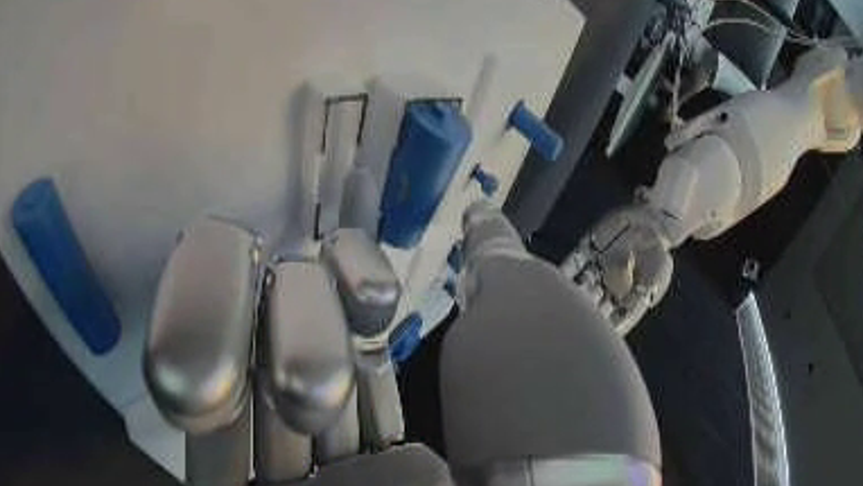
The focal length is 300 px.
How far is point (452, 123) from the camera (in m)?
0.13
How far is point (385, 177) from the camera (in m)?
0.14
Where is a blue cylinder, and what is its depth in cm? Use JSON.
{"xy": [421, 172], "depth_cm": 13.1}
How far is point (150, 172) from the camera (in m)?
0.07
